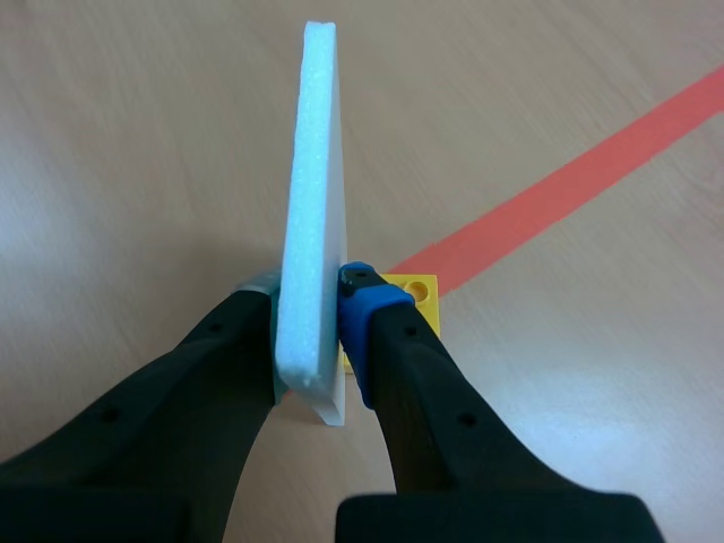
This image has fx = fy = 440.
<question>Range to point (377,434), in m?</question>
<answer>0.16</answer>
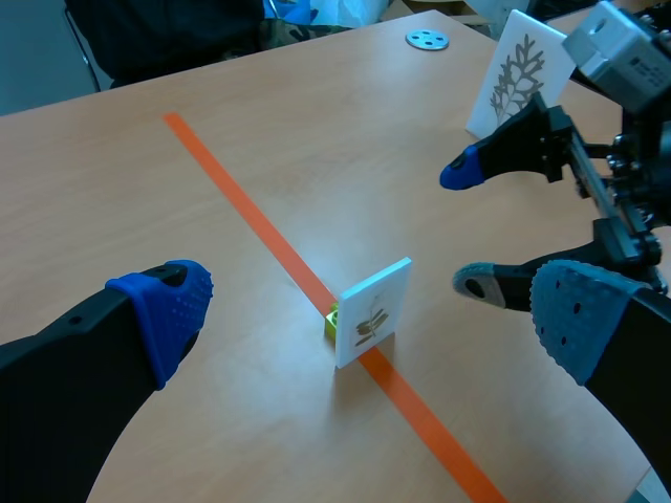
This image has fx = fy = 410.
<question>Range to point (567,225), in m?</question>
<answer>0.43</answer>
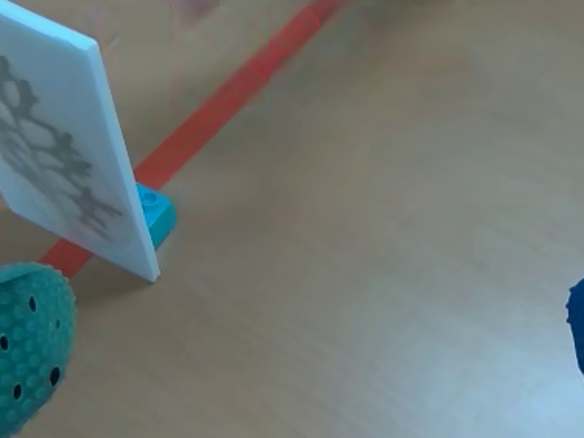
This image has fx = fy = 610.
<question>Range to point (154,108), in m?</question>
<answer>0.39</answer>
